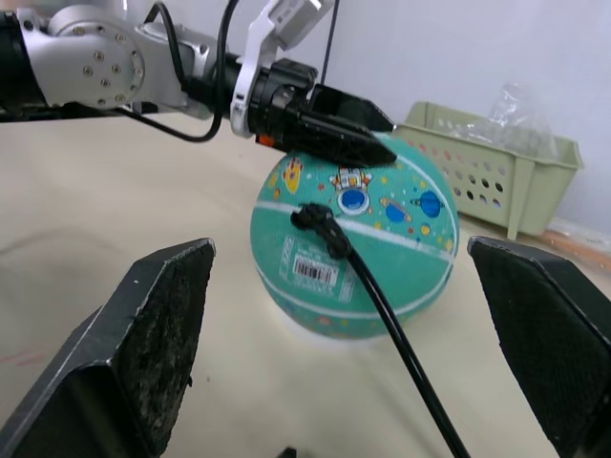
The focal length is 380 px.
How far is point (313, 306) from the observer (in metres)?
0.266

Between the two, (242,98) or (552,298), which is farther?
(242,98)

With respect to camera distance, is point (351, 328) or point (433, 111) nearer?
point (351, 328)

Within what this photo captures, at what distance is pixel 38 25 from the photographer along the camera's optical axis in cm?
22.9

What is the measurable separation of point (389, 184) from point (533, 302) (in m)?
0.186

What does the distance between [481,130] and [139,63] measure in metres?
0.479

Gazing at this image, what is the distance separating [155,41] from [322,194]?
15.5cm

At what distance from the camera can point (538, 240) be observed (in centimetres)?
50.6

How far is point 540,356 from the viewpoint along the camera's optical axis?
0.072m

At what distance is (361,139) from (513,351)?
0.184m

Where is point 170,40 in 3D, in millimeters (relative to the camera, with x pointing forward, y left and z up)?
(256, 94, 127)

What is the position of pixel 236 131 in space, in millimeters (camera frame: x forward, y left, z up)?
(272, 51, 68)

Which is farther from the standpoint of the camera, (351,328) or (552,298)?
(351,328)

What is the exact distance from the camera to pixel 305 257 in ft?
0.836

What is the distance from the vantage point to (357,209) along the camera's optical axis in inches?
9.83

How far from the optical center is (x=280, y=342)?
303mm

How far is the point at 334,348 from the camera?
0.305 metres

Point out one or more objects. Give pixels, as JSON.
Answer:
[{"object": "needle", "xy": [310, 215]}]
